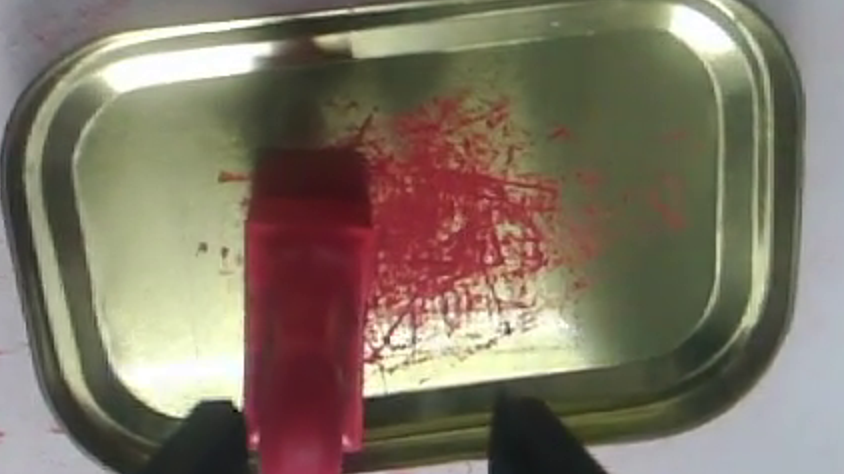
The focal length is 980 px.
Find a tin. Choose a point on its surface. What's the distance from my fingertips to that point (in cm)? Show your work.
Where the fingertips would meet: at (368, 469), depth ≈ 12.0 cm
Tin: at (583, 147), depth ≈ 17.7 cm
Forward = object depth − fingertip depth = 17.7 − 12.0 = 5.7 cm
Right of the fingertips ≈ 3.9 cm
Down from the fingertips ≈ -4.3 cm
Distance = √(forward² + right² + down²) = √(5.7² + 3.9² + (-4.3)²) = 8.1 cm
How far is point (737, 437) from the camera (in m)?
0.196
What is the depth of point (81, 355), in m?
0.183
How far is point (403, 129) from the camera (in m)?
0.174
